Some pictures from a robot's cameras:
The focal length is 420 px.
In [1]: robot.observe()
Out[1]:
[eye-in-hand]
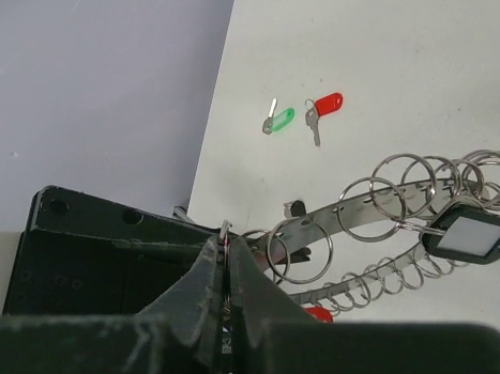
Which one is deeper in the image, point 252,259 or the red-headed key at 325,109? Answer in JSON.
{"answer": "red-headed key at 325,109"}
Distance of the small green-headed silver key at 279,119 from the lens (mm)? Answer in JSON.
{"answer_mm": 593}
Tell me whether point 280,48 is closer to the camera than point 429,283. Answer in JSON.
{"answer": false}
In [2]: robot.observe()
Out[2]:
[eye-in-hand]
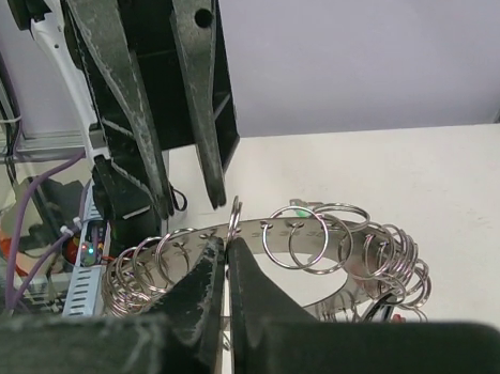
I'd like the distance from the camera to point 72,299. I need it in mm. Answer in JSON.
{"answer_mm": 513}
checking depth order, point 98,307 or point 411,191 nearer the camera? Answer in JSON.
{"answer": "point 98,307"}
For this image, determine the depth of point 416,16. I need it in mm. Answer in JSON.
{"answer_mm": 769}
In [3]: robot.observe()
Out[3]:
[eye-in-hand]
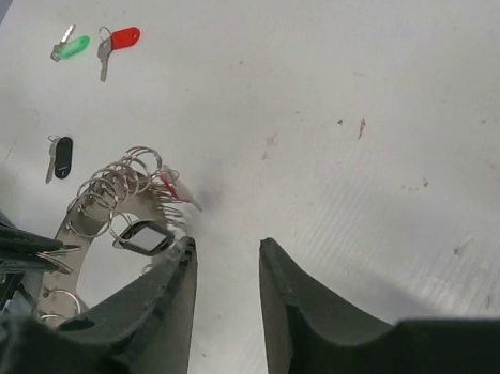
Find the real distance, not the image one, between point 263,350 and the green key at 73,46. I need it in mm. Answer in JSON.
{"answer_mm": 418}
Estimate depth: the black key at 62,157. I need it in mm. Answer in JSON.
{"answer_mm": 441}
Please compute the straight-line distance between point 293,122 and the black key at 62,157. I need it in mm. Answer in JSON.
{"answer_mm": 268}
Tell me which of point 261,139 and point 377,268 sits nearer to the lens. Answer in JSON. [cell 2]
{"answer": "point 377,268"}
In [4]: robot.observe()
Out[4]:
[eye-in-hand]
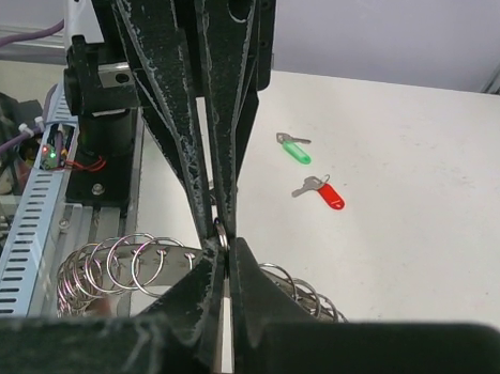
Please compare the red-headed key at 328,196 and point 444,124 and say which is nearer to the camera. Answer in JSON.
{"answer": "red-headed key at 328,196"}
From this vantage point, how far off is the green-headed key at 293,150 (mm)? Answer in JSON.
{"answer_mm": 598}
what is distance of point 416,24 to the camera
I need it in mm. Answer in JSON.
{"answer_mm": 799}
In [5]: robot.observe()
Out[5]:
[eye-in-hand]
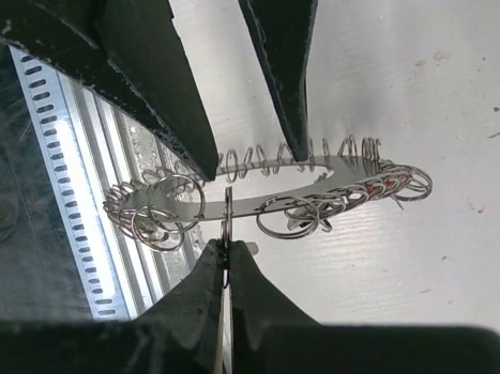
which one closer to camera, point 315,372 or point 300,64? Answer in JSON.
{"answer": "point 315,372"}
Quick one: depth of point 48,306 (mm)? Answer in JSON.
{"answer_mm": 396}
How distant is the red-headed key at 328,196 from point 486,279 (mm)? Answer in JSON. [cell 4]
{"answer_mm": 208}
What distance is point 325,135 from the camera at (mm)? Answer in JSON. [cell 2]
{"answer_mm": 824}
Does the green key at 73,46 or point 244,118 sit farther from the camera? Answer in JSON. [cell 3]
{"answer": "green key at 73,46"}
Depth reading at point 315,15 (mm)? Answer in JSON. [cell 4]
{"answer_mm": 764}
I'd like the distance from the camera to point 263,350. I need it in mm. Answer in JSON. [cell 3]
{"answer_mm": 273}
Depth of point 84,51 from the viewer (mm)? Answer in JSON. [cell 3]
{"answer_mm": 482}
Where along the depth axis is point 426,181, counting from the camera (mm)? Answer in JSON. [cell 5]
{"answer_mm": 310}
